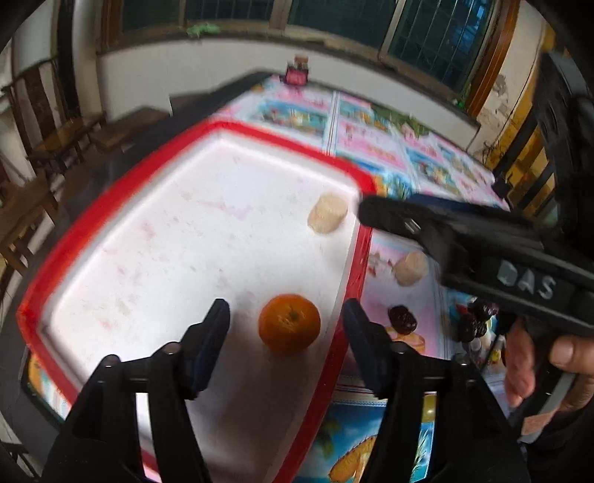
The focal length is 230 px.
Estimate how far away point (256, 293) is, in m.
0.155
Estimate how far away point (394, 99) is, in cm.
102.6
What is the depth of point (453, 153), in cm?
49.3
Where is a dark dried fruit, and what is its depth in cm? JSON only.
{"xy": [403, 321], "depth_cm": 15.1}
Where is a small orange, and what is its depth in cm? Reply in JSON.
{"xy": [289, 319], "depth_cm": 11.7}
